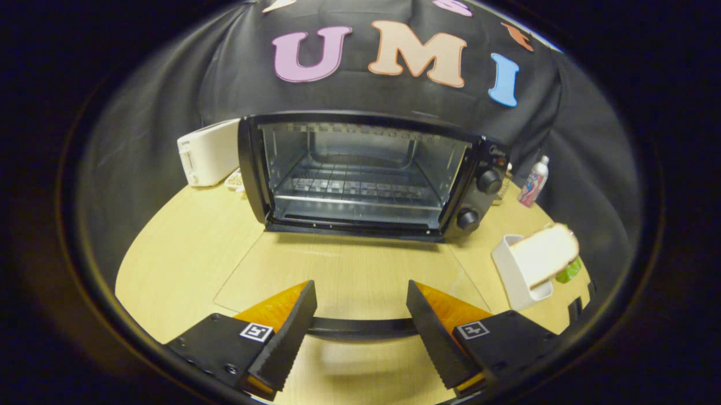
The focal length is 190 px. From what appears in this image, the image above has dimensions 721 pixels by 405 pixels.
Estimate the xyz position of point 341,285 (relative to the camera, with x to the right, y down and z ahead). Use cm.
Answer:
(-2.3, 11.2, 20.3)

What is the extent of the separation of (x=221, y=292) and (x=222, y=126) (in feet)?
1.361

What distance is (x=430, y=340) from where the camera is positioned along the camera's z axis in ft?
0.241

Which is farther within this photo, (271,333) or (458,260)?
(458,260)

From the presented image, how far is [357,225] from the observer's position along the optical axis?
220mm

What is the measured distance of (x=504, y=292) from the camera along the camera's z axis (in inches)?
7.74

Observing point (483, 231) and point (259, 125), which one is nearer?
point (259, 125)

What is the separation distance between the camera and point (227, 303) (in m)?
0.150

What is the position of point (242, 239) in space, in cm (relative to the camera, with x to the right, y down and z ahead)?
(-17.1, 6.0, 23.4)

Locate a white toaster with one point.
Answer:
(209, 153)

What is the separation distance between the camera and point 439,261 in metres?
0.248

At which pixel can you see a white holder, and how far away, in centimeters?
(512, 271), 19.7 centimeters

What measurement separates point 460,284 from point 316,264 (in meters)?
0.200

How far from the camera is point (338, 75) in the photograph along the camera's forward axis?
0.501 meters

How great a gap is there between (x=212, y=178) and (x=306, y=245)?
1.108 feet

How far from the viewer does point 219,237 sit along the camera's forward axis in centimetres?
23.1

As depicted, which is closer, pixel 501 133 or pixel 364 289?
pixel 364 289

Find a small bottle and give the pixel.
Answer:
(534,182)

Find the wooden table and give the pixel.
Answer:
(181, 249)

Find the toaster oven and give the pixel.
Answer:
[361, 173]

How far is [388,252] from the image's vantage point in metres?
0.255

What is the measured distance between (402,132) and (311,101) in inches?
22.17
